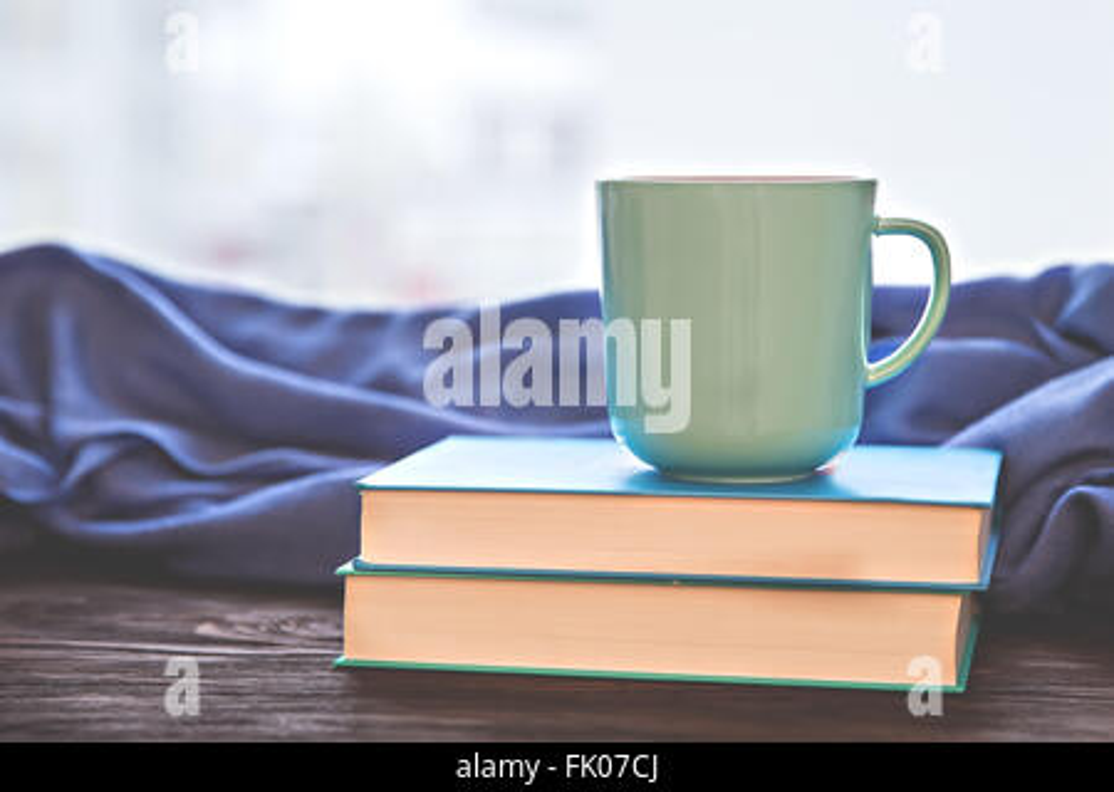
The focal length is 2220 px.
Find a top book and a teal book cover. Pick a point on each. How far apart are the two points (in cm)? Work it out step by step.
Top book: at (679, 516), depth ≈ 67.1 cm
Teal book cover: at (642, 481), depth ≈ 69.7 cm
Difference in the image plane ≈ 1.4 cm
Depth difference = 69.7 − 67.1 = 2.6 cm
Total distance = √(difference in the image plane² + depth difference²) = √(1.4² + 2.6²) = 3.0 cm
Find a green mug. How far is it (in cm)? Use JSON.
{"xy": [746, 318], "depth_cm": 68.3}
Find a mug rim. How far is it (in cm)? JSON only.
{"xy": [736, 179], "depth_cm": 69.7}
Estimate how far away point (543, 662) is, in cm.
68.3
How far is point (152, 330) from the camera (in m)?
0.876
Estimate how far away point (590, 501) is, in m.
0.677
